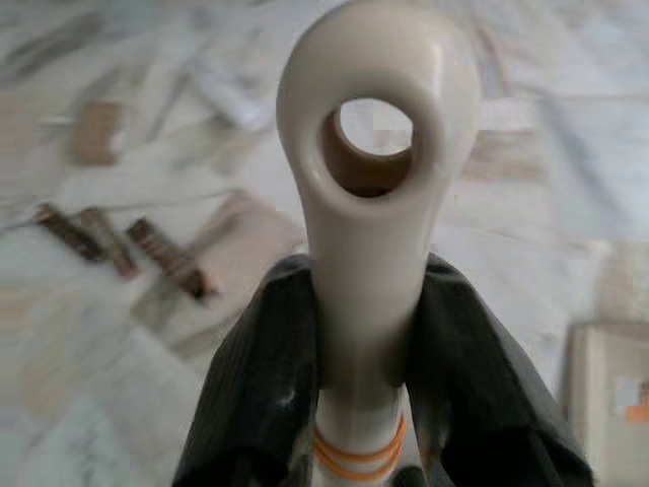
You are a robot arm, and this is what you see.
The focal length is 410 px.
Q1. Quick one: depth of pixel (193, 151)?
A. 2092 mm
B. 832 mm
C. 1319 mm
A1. B

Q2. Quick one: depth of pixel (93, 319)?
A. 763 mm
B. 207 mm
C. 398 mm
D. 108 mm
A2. A

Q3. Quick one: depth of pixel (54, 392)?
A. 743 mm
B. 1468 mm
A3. A

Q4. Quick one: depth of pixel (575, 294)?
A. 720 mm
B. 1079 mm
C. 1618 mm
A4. A

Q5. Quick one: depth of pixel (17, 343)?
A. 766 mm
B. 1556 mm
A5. A

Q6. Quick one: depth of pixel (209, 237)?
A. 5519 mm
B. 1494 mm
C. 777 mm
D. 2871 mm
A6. C

